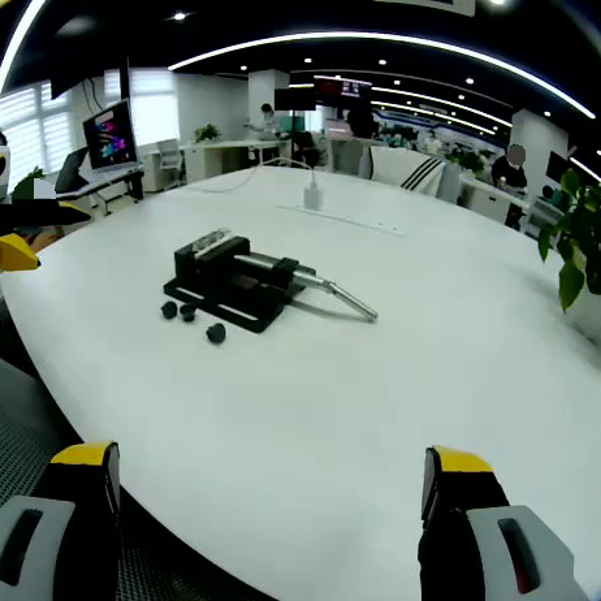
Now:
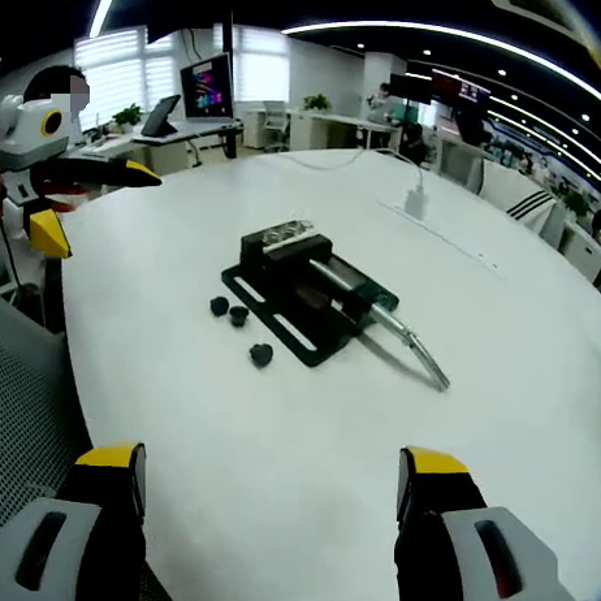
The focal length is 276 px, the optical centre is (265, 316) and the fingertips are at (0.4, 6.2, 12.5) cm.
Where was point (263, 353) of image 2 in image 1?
[217, 331]
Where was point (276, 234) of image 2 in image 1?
[202, 243]
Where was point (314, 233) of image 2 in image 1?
[232, 236]
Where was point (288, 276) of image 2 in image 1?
[220, 272]
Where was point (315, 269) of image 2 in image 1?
[240, 261]
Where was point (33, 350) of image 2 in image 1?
[12, 385]
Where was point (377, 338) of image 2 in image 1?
[307, 300]
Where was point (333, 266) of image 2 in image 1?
[254, 256]
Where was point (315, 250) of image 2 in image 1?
[237, 248]
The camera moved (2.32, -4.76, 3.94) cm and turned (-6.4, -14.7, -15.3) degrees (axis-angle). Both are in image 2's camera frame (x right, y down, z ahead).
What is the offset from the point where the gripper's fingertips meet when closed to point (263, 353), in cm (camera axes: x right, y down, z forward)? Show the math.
Same point in image 1: (217, 331)
Lens distortion: small
With the camera's turn undone = (217, 331) rotated by (6.4, 14.7, 15.3) degrees = (289, 297)
Parallax in y = 297 - 353 = -56 px
Pixels from centre = 297 - 316 = -19 px
Depth = (focal length · move down - pixels from centre · move ahead) / parallax = (276 · (-4.76) - (-19) · 3.94) / (-56) = (-1313.76 - (-74.86)) / (-56) = -1238.9 / (-56) = 22.1 cm
Right of the camera = (x - centre x) · depth / focal length = (263 - 265) · 22.1 / 276 = -0.2 cm
Down from the camera = (y - centre y) · depth / focal length = (353 - 316) · 22.1 / 276 = 3.0 cm
Offset = (right, down, depth) - fingertips = (-0.2, 3.0, 22.1) - (0.4, 6.2, 12.5) = (-0.6, -3.2, 9.6) cm
Would closing now pinch that exact spot? no
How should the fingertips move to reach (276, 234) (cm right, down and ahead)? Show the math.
Same point in image 1: (202, 243)
Lens distortion: too large to triangulate
Estimated depth ≈ 27.8 cm
Right of the camera ≈ 1.1 cm
Down from the camera ≈ -8.5 cm
Offset = (right, down, depth) - fingertips = (1.1, -8.5, 27.8) - (0.4, 6.2, 12.5) = (0.7, -14.7, 15.3) cm
Would closing now pinch that exact spot? no
